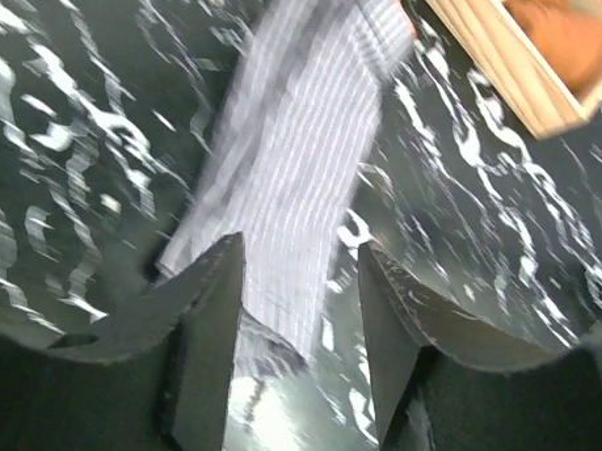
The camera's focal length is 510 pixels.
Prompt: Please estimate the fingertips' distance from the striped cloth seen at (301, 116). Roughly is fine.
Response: 0.18 m

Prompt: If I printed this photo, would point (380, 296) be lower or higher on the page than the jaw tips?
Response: lower

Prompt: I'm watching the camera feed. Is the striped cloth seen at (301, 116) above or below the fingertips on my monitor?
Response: above

